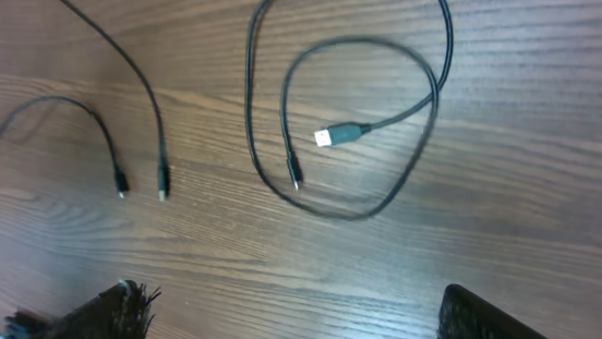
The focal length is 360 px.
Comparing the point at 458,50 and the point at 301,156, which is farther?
the point at 301,156

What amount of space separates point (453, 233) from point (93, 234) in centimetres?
43.5

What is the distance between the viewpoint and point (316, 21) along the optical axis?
31.1 cm

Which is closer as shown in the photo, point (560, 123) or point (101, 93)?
point (560, 123)

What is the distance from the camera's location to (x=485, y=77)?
10.57 inches

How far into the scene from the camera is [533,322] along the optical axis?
28.0cm

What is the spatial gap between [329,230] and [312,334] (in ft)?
0.372

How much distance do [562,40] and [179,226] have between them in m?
0.390

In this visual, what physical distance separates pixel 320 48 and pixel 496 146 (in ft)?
0.545

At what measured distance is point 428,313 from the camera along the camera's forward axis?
31.0 cm

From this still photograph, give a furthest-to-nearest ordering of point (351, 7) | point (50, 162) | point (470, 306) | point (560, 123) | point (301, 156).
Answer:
point (50, 162)
point (301, 156)
point (351, 7)
point (560, 123)
point (470, 306)

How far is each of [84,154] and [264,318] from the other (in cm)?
30.4

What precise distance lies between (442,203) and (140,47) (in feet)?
1.148

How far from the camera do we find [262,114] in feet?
1.126

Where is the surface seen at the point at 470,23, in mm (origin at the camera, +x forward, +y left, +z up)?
(267, -128, 110)

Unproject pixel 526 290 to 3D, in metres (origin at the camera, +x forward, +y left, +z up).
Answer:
(0.278, -0.178, -0.096)

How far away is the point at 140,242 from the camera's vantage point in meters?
0.431

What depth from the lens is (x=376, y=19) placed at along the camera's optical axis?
0.292 metres

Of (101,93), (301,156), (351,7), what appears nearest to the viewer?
(351,7)

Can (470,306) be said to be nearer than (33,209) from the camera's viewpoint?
Yes

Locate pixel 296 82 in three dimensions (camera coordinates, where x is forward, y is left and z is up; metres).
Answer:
(0.326, 0.005, 0.080)

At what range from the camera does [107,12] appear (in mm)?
398

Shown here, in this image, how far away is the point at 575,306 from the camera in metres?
0.268
